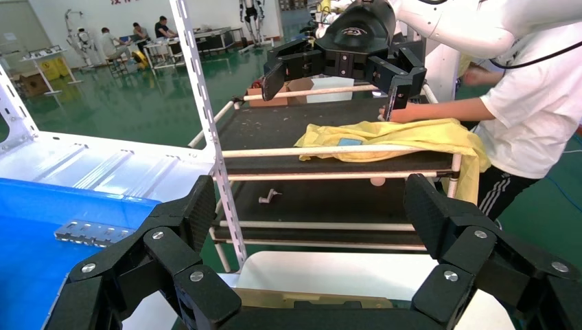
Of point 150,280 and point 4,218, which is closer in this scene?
point 150,280

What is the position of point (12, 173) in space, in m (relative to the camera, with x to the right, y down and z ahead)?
(-0.601, 0.011, 0.637)

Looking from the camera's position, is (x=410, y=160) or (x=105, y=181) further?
(x=410, y=160)

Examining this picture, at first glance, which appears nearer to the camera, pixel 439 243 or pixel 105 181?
pixel 439 243

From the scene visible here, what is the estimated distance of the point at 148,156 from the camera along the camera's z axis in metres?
0.698

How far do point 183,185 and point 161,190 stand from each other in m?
0.042

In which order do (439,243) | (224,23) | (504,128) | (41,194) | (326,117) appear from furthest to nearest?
(224,23) → (326,117) → (504,128) → (41,194) → (439,243)

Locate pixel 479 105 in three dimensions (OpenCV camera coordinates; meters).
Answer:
(0.620, -0.208, 0.979)

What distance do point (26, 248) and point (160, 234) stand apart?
50.8 centimetres

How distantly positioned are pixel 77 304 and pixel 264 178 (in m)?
1.070

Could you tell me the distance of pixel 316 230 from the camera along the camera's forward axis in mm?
1212

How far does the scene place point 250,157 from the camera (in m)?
1.201

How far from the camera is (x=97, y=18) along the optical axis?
5723 millimetres

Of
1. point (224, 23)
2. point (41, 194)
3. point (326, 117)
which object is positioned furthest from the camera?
point (224, 23)

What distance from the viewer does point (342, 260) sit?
72.2 cm

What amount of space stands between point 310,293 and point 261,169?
1.859 ft

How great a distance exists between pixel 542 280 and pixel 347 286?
61.9 centimetres

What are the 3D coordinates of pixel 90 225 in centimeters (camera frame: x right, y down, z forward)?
(-32.1, 9.1, 47.3)

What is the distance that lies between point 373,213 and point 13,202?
1097mm

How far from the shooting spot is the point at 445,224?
0.117 metres

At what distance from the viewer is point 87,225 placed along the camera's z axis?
47.3 centimetres

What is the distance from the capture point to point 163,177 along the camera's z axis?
633 millimetres

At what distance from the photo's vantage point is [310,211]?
1318mm
